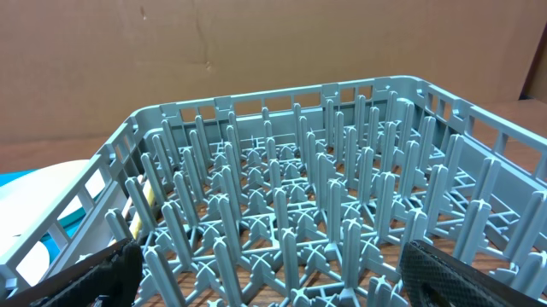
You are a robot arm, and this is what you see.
the spot at x=155, y=259 observed depth (millimeters) = 216
farther from lens, the spot at x=59, y=16 or the spot at x=110, y=240 = spot at x=59, y=16
the spot at x=19, y=40 distance from the spot at x=155, y=259 (millimeters) = 607
the spot at x=169, y=193 to the spot at x=59, y=16 straight line (millimeters) = 419
straight-line distance the spot at x=70, y=85 to the spot at x=110, y=240 (millimeters) = 435
